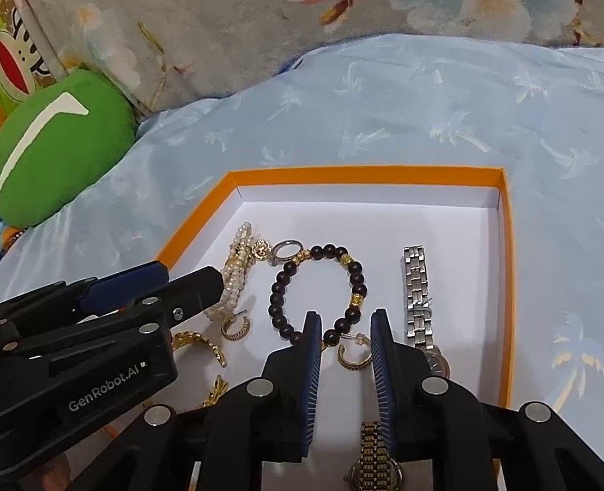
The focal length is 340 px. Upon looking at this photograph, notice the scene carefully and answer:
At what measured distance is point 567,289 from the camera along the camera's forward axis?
135mm

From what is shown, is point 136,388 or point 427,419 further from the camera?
point 136,388

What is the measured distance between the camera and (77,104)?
481 mm

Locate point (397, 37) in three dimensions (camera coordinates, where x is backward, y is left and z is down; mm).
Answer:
(-336, -107, -248)

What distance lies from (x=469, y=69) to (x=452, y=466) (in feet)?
1.098

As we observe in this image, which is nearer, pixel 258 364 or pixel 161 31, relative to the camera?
pixel 258 364

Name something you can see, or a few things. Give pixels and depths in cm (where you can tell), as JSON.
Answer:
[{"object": "dark bead bracelet", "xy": [318, 293]}, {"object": "silver watch", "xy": [420, 303], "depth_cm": 15.6}, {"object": "gold watch", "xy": [374, 473], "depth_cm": 10.6}]

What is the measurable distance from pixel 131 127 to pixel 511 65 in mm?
596

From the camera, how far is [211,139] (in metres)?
0.382

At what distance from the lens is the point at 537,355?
121mm

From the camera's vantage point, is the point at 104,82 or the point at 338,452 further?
the point at 104,82

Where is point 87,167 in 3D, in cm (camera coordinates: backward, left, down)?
(-48.3, 37.2, -12.9)

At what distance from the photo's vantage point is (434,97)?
0.271 meters

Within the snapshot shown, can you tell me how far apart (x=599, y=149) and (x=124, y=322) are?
314mm

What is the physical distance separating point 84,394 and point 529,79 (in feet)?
1.227

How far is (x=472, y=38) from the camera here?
303 millimetres

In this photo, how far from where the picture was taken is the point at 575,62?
229 mm

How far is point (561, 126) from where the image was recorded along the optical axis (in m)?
0.204
